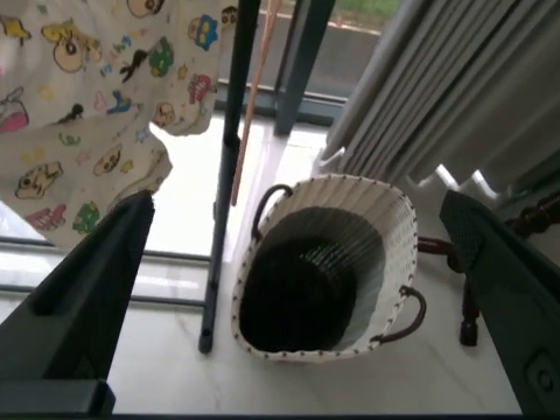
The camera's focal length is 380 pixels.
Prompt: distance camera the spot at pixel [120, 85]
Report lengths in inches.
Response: Roughly 15.8 in from the viewpoint.

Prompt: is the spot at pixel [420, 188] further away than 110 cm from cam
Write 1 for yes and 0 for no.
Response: 1

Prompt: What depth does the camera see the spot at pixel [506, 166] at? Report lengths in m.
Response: I'd say 1.319 m.

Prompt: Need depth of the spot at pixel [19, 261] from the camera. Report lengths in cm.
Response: The camera is 102.6 cm from the spot at pixel [19, 261].

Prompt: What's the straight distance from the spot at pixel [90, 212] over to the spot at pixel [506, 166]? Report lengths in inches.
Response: approx 52.2 in

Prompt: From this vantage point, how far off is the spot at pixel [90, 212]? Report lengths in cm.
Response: 48.9 cm or so.

